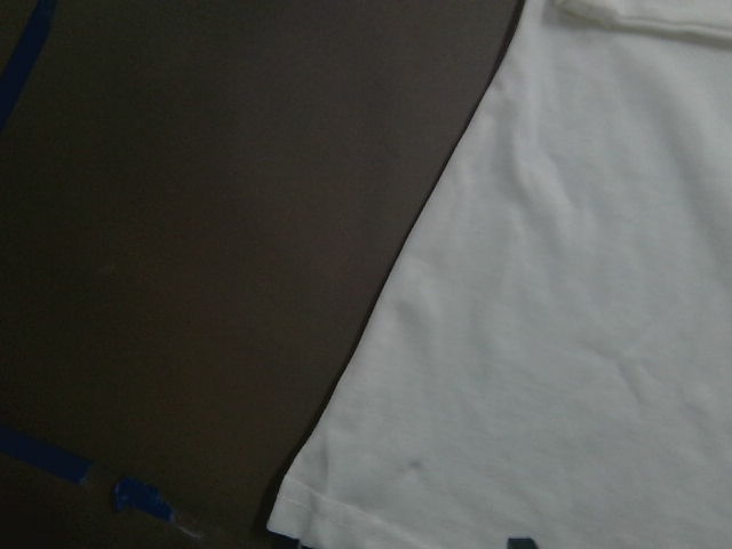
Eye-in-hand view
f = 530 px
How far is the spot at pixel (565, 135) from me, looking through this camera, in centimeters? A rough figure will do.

23

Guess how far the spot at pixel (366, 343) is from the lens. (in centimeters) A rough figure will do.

22

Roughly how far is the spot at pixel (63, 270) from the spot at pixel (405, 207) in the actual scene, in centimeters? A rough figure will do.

14

